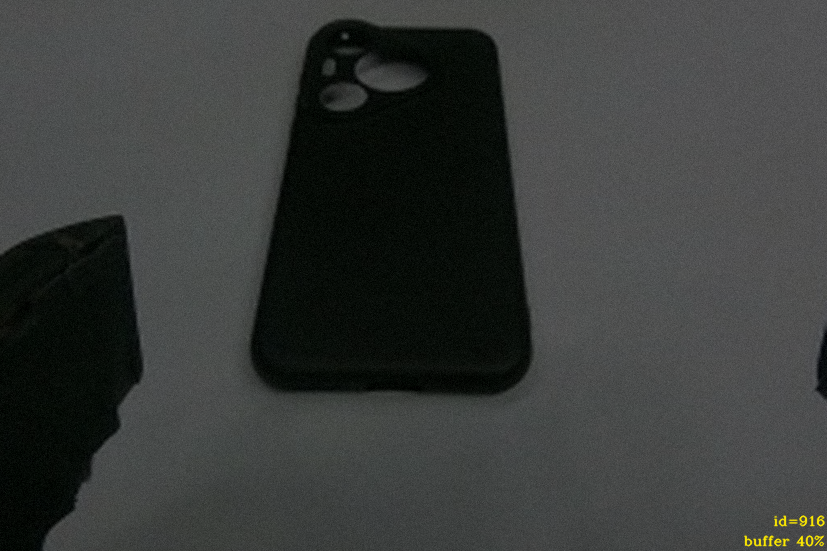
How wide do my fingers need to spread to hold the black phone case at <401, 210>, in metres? 0.077
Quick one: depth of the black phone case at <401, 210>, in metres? 0.227
